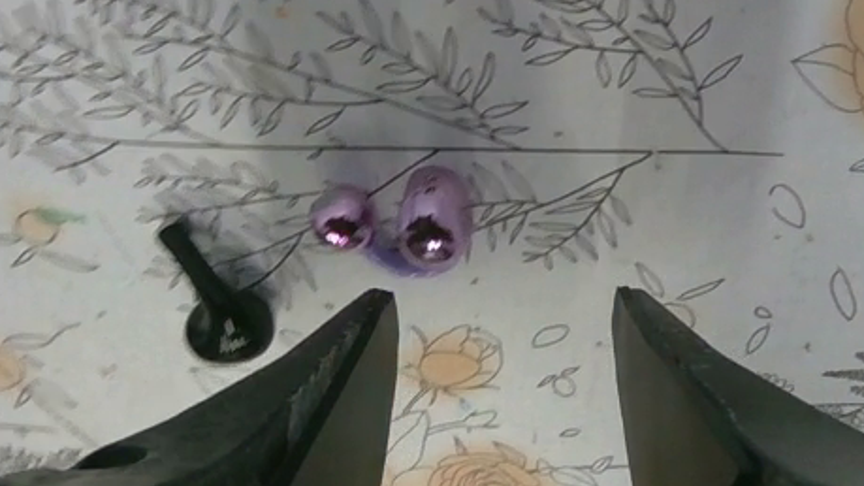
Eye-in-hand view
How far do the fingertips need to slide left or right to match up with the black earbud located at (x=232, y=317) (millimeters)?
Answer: About 53mm left.
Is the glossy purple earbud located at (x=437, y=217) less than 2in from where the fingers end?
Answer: yes
